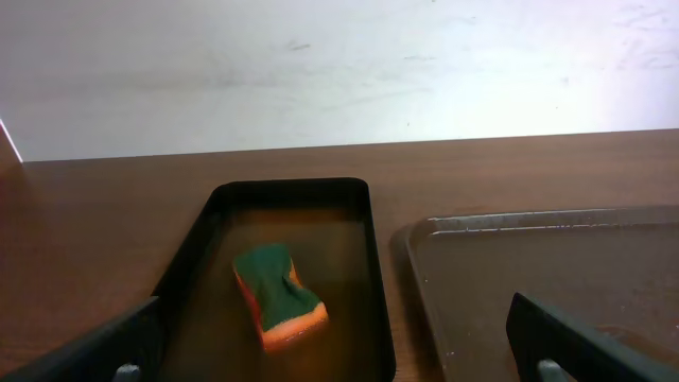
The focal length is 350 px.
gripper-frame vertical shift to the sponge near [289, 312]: down by 13.0 cm
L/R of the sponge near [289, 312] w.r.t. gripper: left
